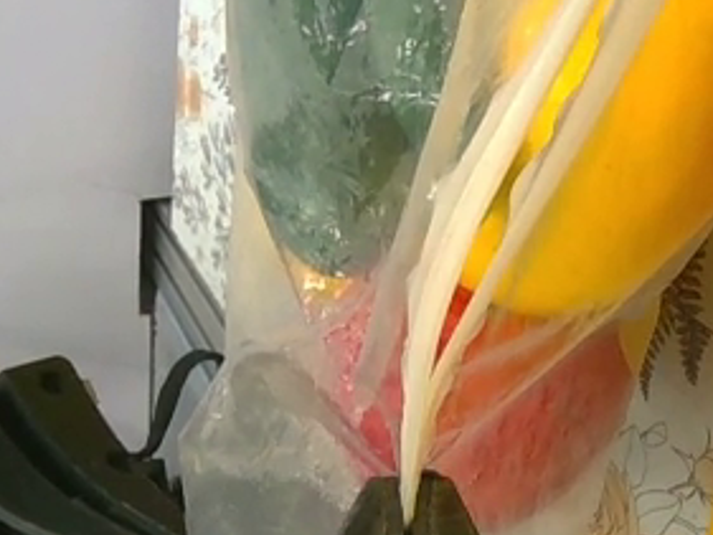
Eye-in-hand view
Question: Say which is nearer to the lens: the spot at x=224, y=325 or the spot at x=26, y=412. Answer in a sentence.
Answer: Comparing how far the spot at x=224, y=325 and the spot at x=26, y=412 are from the camera, the nearer is the spot at x=26, y=412.

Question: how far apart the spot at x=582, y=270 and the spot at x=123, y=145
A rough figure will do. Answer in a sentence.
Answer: The 3D distance between the spot at x=582, y=270 and the spot at x=123, y=145 comes to 59 cm.

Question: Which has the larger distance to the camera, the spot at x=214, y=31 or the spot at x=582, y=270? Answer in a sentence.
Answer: Seen from the camera, of the spot at x=214, y=31 and the spot at x=582, y=270 the further one is the spot at x=214, y=31.

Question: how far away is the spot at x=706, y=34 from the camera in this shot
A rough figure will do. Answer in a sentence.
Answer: From the lens, the spot at x=706, y=34 is about 16 cm away.

